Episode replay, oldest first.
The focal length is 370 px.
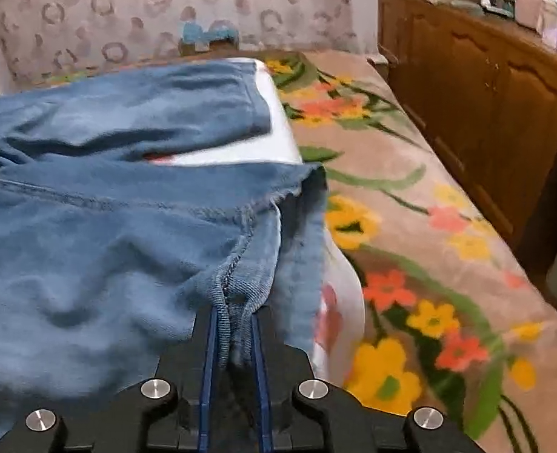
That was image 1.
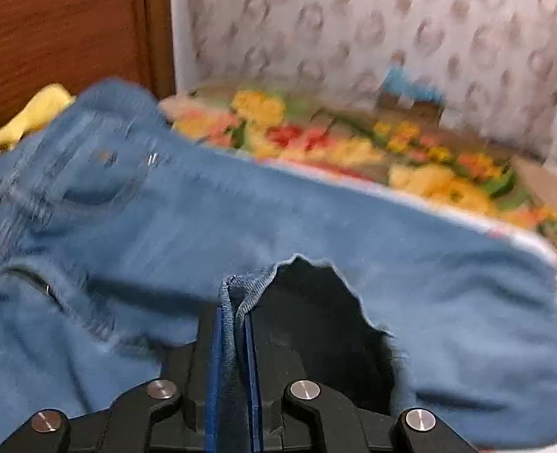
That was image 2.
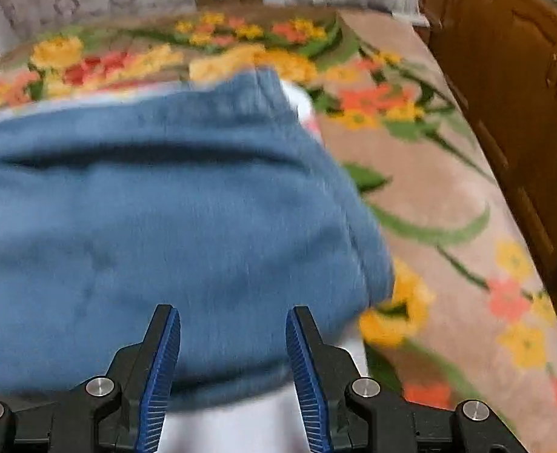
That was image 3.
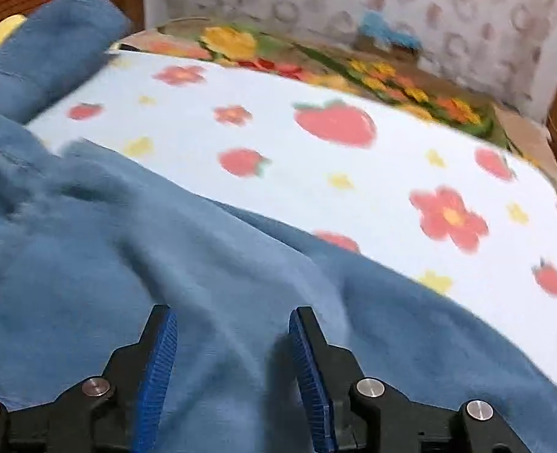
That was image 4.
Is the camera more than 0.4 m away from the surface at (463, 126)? yep
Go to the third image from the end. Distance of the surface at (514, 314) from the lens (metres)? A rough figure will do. The surface at (514, 314) has a depth from the camera of 0.3 m.
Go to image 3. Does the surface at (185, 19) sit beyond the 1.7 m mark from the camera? nope
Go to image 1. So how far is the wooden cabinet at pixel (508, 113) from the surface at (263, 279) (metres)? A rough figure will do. The distance from the wooden cabinet at pixel (508, 113) to the surface at (263, 279) is 1.4 m.
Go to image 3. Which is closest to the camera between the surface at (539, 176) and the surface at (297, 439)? Out of the surface at (539, 176) and the surface at (297, 439), closest to the camera is the surface at (297, 439).
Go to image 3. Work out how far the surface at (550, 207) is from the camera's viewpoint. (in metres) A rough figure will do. Measured from the camera, the surface at (550, 207) is 1.0 m away.
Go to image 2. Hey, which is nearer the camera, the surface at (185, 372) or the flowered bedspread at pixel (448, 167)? Between the flowered bedspread at pixel (448, 167) and the surface at (185, 372), the nearer to the camera turns out to be the surface at (185, 372).
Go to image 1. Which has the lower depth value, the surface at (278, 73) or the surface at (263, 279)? Comparing the surface at (278, 73) with the surface at (263, 279), the nearer to the camera is the surface at (263, 279).
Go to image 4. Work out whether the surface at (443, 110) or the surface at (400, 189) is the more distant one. Given the surface at (443, 110) and the surface at (400, 189), the farther one from the lens is the surface at (443, 110).
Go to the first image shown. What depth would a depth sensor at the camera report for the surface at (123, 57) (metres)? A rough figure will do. Seen from the camera, the surface at (123, 57) lies at a depth of 2.0 m.
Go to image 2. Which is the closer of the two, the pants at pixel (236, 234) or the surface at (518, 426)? In the depth comparison of the pants at pixel (236, 234) and the surface at (518, 426), the closer one is the surface at (518, 426).
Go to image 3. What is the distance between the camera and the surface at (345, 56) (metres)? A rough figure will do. The surface at (345, 56) appears at a camera distance of 0.9 m.
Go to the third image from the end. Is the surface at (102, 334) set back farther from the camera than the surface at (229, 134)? nope
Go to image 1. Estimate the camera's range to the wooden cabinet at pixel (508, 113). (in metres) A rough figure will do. Measured from the camera, the wooden cabinet at pixel (508, 113) is 1.1 m away.
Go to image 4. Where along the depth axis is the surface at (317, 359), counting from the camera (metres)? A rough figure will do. The camera sees the surface at (317, 359) at a depth of 0.1 m.
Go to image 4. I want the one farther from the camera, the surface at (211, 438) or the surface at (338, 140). When the surface at (211, 438) and the surface at (338, 140) are compared by camera distance, the farther is the surface at (338, 140).
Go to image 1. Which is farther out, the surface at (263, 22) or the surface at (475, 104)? For the surface at (263, 22) versus the surface at (475, 104), the deeper object is the surface at (263, 22).
